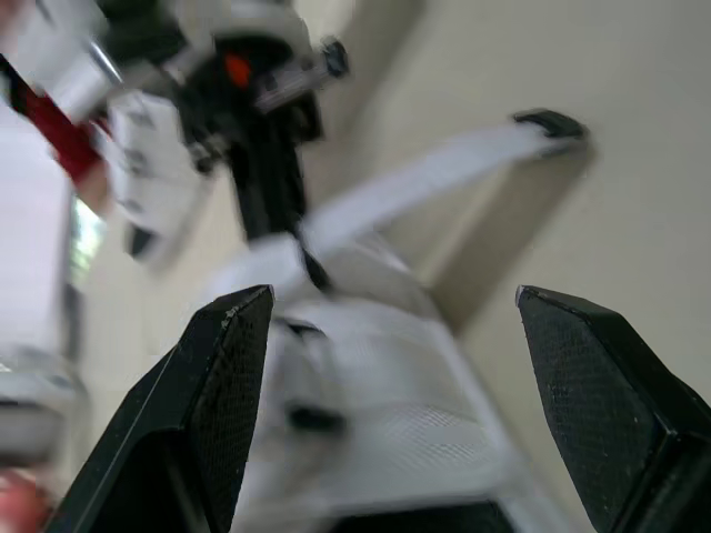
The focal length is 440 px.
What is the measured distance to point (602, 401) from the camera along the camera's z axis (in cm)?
6.9

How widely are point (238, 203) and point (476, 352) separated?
12.2cm

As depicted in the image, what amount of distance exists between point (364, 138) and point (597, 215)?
12.9cm

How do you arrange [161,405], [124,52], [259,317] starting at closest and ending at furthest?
[161,405] < [259,317] < [124,52]

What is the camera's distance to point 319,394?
0.106m

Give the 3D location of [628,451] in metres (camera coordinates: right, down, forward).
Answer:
(0.039, 0.026, 0.063)

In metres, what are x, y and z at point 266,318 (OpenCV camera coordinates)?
(-0.022, 0.012, 0.105)

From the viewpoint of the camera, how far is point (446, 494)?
104mm

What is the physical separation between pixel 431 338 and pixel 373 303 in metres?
0.022

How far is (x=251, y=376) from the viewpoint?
9.1 centimetres

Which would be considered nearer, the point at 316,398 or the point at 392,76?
the point at 316,398

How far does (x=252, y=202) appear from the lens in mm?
193

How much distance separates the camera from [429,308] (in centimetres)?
16.3

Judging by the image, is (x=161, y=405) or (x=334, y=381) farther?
(x=334, y=381)

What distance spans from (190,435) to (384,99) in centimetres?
20.2

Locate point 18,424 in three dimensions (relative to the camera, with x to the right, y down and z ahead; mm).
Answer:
(-368, 169, 471)

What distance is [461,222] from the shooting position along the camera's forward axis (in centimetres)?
17.0

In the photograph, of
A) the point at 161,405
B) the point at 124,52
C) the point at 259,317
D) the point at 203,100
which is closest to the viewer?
the point at 161,405

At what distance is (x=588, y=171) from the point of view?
0.448 feet

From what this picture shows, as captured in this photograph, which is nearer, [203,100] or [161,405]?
[161,405]

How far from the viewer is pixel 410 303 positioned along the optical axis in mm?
156

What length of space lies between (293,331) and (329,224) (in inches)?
1.67

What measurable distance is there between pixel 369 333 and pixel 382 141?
0.122 meters
